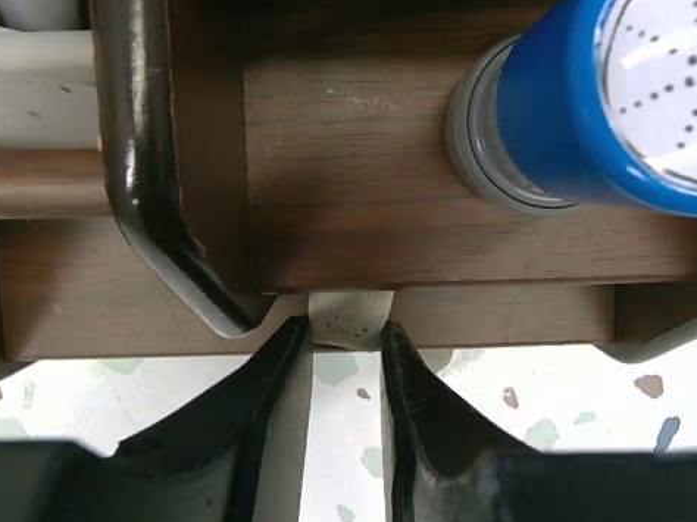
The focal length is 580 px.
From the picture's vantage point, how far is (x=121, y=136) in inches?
2.67

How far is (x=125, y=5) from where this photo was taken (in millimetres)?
66

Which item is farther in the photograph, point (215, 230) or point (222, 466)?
point (215, 230)

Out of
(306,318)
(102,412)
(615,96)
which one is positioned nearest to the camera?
(615,96)

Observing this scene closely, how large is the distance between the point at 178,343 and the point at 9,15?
9.1cm

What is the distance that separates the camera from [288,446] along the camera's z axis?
4.60 inches

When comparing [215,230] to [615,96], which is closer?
[615,96]

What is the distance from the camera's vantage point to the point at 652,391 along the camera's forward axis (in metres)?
0.204

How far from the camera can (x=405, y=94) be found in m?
0.111

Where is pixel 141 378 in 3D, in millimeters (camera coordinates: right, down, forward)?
(-73, 41, 208)

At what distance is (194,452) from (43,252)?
110mm

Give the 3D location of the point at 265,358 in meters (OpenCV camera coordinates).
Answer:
(-0.016, 0.019, 0.115)

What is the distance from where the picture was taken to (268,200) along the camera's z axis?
11.4 centimetres

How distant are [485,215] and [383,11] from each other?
0.147ft

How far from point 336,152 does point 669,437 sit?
175mm

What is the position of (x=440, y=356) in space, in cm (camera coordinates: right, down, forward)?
(3.3, 3.4, 20.5)

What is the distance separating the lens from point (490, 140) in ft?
0.292

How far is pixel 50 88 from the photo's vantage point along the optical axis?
0.092 m

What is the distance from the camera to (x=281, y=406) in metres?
0.102

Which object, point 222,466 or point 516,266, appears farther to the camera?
point 516,266

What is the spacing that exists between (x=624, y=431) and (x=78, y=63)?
20.6cm

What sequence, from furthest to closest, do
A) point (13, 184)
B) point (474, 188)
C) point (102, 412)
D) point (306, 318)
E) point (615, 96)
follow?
point (102, 412)
point (306, 318)
point (474, 188)
point (13, 184)
point (615, 96)

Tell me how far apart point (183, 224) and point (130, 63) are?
0.020m
